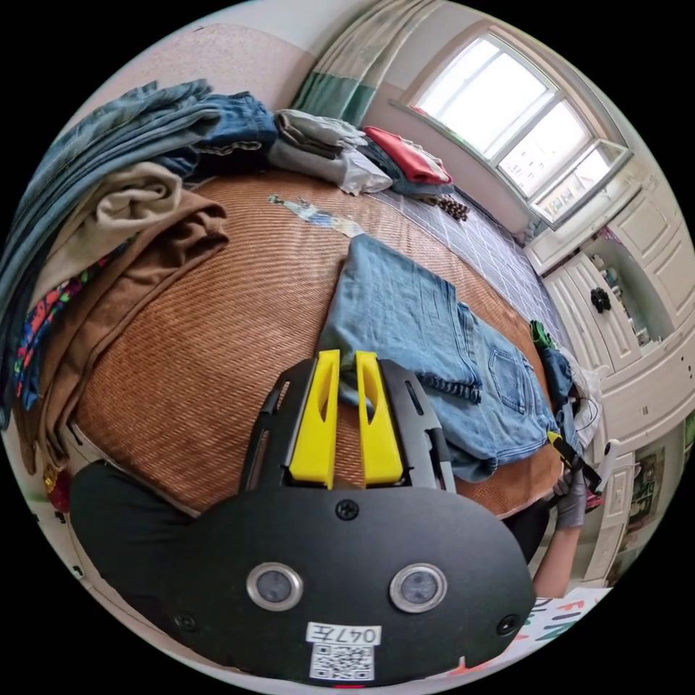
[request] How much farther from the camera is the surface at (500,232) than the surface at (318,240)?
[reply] by 187.8 centimetres
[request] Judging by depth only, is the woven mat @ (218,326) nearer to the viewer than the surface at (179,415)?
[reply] no
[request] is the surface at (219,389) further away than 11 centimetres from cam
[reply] yes
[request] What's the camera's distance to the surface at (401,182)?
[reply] About 79.8 centimetres from the camera.
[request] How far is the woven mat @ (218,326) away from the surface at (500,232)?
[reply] Around 379.0 centimetres.
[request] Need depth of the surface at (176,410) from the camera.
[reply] Somewhere near 20.3 centimetres.
